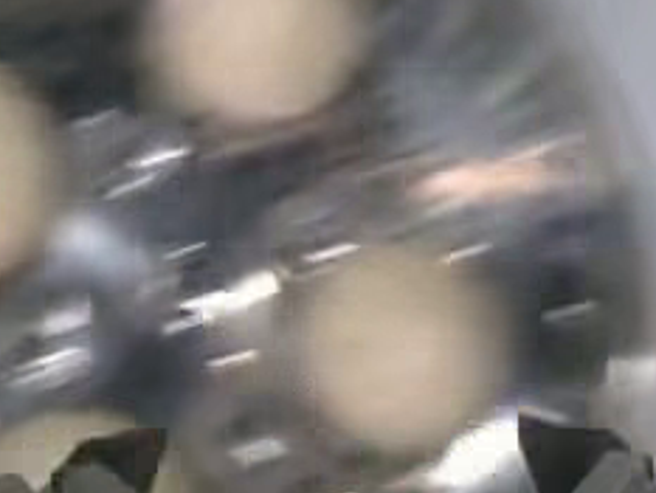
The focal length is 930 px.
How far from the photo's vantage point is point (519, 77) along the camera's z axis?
33.5cm

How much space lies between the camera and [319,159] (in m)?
0.343

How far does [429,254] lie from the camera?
1.051ft

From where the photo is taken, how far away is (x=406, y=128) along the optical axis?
34.9 cm

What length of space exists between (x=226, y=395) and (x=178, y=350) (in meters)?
0.022

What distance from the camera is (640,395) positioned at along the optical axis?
295mm

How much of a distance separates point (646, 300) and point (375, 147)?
0.111 metres

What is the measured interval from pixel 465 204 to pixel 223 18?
108mm

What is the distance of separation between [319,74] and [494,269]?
9.3cm

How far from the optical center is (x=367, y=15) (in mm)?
343

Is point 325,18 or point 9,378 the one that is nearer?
point 9,378

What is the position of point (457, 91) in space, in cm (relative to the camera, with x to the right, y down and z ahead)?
(4.8, -5.8, 34.7)

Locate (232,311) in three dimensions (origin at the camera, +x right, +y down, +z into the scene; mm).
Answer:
(-33, 22, 318)

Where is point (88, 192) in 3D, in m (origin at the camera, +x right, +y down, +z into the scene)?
(-0.082, -0.018, 0.318)

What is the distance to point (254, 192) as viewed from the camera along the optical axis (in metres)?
0.332

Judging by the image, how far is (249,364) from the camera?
315 millimetres

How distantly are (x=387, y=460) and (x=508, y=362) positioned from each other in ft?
0.173

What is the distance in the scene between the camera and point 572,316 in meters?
0.318

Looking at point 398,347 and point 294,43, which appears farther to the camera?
point 294,43

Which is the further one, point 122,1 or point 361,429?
point 122,1

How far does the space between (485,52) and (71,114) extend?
0.150m
